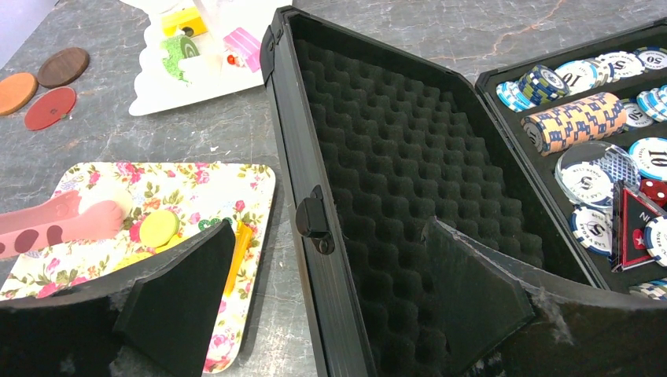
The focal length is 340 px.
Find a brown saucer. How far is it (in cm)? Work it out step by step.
Pixel: (63, 67)
Edge pixels: (40, 84), (85, 52)
Size in pixels = sqrt((85 - 40)**2 + (84 - 52)**2) = 55 px
Real size ~ 8.9 cm
Depth = focal length * real size / size in pixels = 340 * 8.9 / 55 = 55.0 cm
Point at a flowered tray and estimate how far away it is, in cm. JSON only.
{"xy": [211, 192], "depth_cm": 39.7}
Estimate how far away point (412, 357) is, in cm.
16.1
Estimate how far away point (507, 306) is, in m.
0.083
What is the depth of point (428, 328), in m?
0.176
